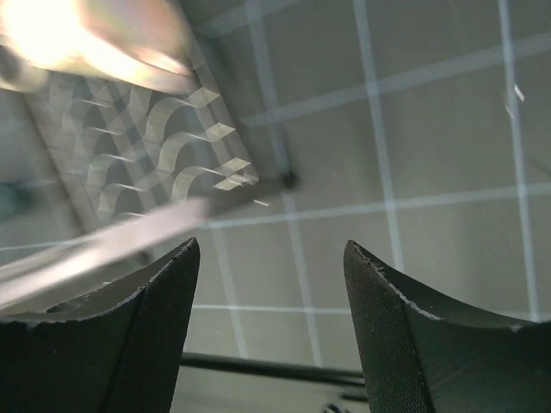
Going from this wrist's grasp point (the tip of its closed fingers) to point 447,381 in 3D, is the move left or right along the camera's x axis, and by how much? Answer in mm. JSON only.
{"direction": "right", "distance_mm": 34}

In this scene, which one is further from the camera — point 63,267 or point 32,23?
point 32,23

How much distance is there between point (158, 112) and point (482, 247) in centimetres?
35.3

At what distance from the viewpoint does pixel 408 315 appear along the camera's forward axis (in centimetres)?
7.6

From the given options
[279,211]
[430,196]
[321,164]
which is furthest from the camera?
[279,211]

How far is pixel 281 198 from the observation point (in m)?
0.364

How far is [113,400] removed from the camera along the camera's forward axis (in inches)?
2.93

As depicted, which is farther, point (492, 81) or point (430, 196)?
point (430, 196)

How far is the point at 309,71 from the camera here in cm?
32.4

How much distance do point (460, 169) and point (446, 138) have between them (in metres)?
0.028

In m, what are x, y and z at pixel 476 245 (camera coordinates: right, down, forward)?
(0.173, 0.034, 0.290)

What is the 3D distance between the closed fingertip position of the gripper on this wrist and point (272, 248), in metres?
0.234

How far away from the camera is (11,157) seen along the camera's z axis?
58.0cm

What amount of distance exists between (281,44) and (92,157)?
0.274 meters

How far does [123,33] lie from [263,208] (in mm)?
209

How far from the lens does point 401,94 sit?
0.292 m

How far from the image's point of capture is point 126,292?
8.7 cm

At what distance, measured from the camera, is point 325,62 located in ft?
1.034

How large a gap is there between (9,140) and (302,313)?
1.893 feet

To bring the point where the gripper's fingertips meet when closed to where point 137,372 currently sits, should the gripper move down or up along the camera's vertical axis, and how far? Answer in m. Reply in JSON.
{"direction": "down", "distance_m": 0.023}

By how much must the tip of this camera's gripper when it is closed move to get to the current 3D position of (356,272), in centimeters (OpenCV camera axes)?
(3.2, 0.6, -2.6)

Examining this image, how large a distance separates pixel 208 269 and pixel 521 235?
1.090 ft

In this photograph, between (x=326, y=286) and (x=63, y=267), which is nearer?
(x=63, y=267)

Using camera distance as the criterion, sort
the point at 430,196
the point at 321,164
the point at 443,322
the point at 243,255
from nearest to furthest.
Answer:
1. the point at 443,322
2. the point at 430,196
3. the point at 321,164
4. the point at 243,255

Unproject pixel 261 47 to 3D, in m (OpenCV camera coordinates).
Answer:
(-0.016, -0.161, 0.341)

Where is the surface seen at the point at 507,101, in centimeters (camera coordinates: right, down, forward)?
(18.0, -8.2, 26.0)

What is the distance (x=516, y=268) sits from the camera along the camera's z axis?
11.00 inches
